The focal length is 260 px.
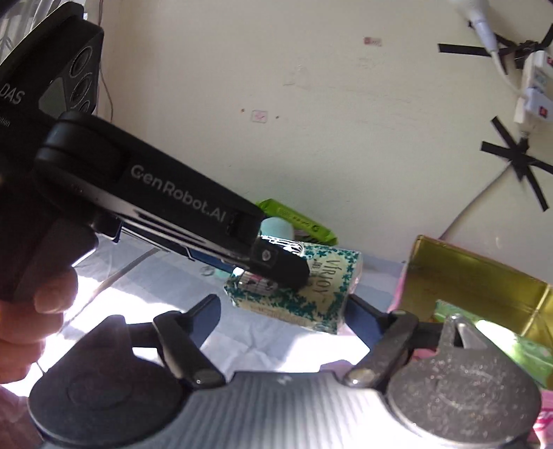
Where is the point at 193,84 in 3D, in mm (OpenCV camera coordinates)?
(-180, -304, 488)

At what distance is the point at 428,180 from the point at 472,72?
0.711 feet

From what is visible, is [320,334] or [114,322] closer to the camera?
[114,322]

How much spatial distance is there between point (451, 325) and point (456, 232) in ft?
1.33

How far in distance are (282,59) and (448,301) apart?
497mm

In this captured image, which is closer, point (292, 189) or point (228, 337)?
point (228, 337)

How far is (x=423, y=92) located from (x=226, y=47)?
1.243ft

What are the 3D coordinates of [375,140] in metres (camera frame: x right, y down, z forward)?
(0.162, -0.141, 0.398)

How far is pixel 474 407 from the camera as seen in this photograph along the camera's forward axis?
0.112 feet

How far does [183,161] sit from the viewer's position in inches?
21.93

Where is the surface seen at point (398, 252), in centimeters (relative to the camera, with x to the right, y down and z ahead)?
(22.2, 5.0, 43.9)

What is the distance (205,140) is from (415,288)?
1.591 feet

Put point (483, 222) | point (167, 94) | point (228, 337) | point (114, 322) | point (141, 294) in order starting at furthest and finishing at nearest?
point (167, 94), point (483, 222), point (141, 294), point (228, 337), point (114, 322)

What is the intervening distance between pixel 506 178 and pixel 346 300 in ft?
1.40

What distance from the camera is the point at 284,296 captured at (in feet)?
0.44

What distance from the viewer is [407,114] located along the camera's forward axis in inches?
14.31

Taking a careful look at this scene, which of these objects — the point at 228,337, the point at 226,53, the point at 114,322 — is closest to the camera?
the point at 114,322

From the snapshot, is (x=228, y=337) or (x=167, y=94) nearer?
(x=228, y=337)

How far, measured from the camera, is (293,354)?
226 mm

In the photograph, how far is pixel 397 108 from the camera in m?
0.37

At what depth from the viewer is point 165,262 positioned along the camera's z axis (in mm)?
350

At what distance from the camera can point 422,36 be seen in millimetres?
302

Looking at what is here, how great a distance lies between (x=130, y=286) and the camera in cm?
28.5
